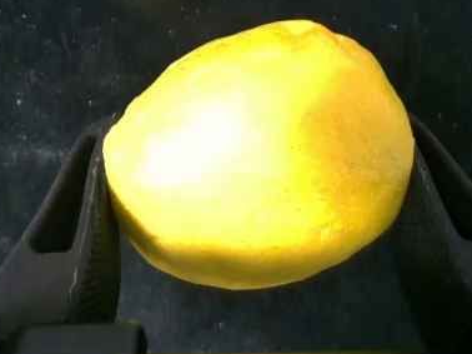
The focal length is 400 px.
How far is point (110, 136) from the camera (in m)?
0.096
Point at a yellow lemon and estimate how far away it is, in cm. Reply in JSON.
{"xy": [259, 149], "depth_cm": 7.8}
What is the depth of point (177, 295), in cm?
14.2
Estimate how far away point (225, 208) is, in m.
0.081
